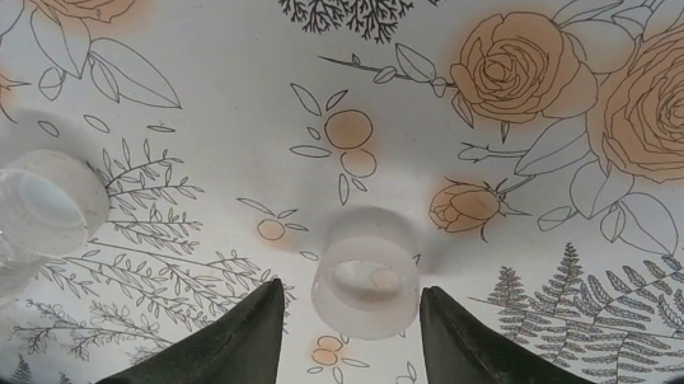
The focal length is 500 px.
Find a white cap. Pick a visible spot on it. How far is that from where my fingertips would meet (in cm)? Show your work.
Where the fingertips would meet: at (350, 292), depth ≈ 14.9 cm
White cap: at (46, 201), depth ≈ 14.9 cm
Ahead = object depth - fingertip depth = 14.9 - 14.9 = 0.0 cm
Right of the fingertips ≈ -9.1 cm
Down from the fingertips ≈ -2.7 cm
Straight-line distance = √(ahead² + right² + down²) = √(0.0² + (-9.1)² + (-2.7)²) = 9.5 cm
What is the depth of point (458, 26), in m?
0.113
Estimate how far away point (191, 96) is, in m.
0.131
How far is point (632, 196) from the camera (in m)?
0.132
